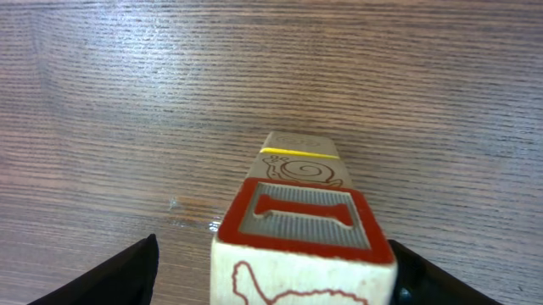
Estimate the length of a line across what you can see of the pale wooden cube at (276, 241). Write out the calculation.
Real size ≈ 3.1 cm
Edge pixels: (213, 241), (386, 241)
Apparent size = 386 − 213 = 173 px
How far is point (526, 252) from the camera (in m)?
0.13
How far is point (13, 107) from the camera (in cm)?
14.8
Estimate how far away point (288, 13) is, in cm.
11.8
